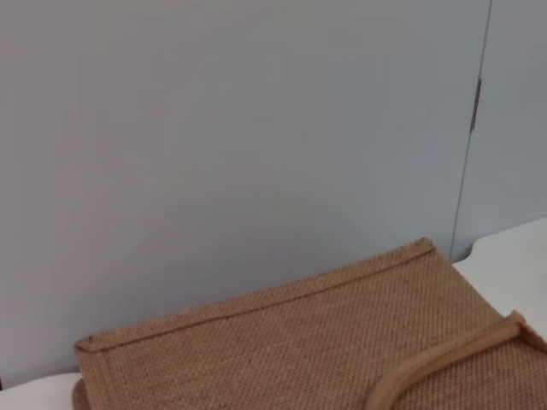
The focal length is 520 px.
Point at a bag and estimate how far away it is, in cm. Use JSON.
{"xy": [385, 332], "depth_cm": 31.9}
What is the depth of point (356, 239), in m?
0.43
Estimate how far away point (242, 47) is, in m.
0.33
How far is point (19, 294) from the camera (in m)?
0.30
